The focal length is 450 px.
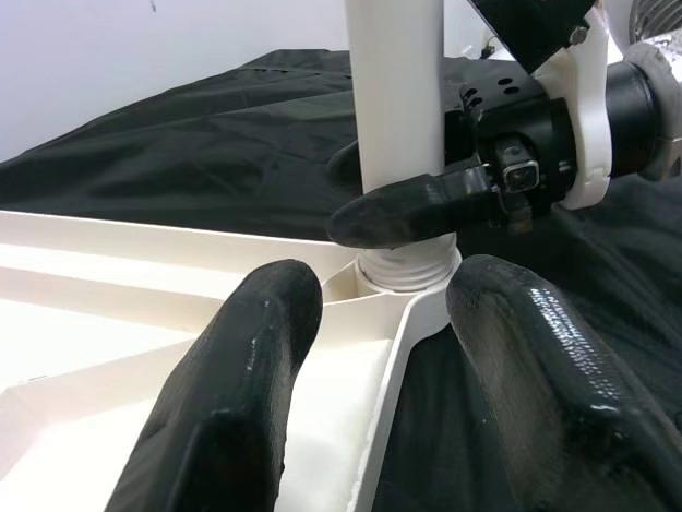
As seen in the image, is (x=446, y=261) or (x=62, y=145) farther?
(x=62, y=145)

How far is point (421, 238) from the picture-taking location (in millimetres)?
172

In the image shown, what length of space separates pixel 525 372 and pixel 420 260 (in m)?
0.125

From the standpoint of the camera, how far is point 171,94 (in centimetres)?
52.8

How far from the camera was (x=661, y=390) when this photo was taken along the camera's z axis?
18.1 cm

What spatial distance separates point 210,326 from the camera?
0.236ft

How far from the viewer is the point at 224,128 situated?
414 mm

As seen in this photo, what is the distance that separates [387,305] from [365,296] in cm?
2.0

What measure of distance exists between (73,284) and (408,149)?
207mm

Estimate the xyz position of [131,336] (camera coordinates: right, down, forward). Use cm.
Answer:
(-11.3, 4.4, 23.8)

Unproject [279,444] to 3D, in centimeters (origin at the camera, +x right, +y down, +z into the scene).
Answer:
(-0.9, 2.9, 6.8)

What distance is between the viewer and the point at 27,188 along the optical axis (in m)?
0.398

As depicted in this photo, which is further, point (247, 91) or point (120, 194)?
point (247, 91)

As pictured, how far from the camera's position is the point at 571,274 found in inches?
9.30

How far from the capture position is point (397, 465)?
0.170m

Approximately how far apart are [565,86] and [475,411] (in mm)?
131

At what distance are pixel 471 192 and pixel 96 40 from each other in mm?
499

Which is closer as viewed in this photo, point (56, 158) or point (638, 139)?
point (638, 139)

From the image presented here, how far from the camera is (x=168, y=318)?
23.6 cm

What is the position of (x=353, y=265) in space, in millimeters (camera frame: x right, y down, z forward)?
(6, 5, 212)

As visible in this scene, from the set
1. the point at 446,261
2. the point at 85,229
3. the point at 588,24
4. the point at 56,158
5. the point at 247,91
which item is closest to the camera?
the point at 588,24

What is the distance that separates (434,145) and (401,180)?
19 millimetres

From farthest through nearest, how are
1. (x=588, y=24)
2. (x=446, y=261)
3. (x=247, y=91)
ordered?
(x=247, y=91)
(x=446, y=261)
(x=588, y=24)
